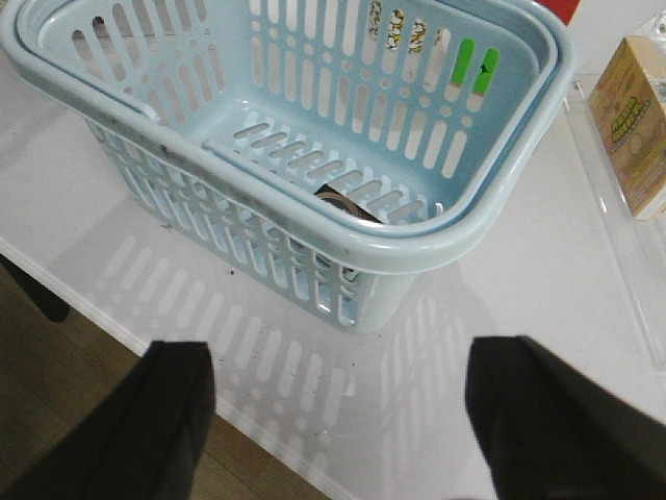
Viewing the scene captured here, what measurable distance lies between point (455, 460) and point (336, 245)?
0.213 metres

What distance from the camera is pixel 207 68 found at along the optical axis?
1.544 feet

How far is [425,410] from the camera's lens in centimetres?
37.6

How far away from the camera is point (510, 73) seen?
0.353 m

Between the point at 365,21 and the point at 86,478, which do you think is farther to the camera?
the point at 365,21

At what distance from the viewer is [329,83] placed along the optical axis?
47.3 centimetres

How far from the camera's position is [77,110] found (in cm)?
28.9

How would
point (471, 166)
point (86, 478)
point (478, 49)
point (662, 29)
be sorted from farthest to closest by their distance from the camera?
1. point (662, 29)
2. point (471, 166)
3. point (478, 49)
4. point (86, 478)

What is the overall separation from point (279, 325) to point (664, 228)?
362mm

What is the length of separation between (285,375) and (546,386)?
0.311m

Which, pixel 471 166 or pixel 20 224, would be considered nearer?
pixel 471 166

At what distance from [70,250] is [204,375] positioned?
386mm

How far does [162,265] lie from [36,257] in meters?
0.104

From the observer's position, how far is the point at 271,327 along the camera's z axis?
405 mm

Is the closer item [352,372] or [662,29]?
[352,372]

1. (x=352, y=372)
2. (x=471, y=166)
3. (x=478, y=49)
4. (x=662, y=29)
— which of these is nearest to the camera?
(x=478, y=49)

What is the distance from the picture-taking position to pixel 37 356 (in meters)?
1.201

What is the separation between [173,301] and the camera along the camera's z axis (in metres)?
0.414

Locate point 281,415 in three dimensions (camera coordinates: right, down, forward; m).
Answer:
(-0.035, 0.127, 0.370)

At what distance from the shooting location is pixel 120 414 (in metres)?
0.086

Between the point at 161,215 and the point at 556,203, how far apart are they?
0.360 meters

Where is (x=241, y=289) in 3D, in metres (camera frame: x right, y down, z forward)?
(-0.072, 0.042, 0.422)

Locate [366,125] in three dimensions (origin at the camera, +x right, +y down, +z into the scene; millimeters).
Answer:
(34, -103, 469)
